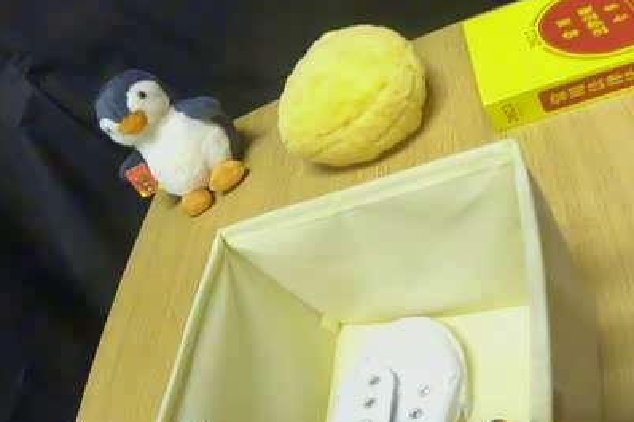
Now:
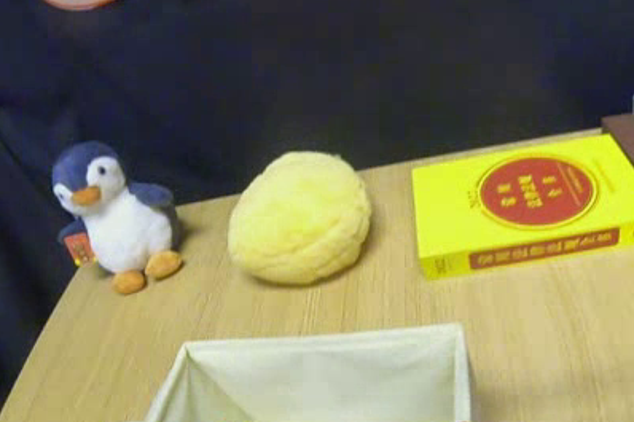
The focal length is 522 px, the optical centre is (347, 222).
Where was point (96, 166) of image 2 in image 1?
[135, 91]
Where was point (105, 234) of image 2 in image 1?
[162, 158]
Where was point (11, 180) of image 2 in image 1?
[74, 137]
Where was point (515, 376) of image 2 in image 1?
[614, 224]
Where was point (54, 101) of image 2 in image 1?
[94, 52]
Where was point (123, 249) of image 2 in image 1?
[182, 168]
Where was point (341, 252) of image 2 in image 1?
[399, 117]
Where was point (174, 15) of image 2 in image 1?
out of view
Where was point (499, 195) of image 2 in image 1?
[560, 29]
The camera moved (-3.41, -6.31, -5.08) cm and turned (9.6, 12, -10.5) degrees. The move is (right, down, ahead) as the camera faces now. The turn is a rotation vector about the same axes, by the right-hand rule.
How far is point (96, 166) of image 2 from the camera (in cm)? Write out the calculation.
In image 1: (135, 91)
Lens distortion: too large to triangulate
Depth ≈ 59.0 cm
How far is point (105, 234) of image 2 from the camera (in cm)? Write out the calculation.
In image 1: (162, 158)
Lens distortion: too large to triangulate
Depth ≈ 64.1 cm
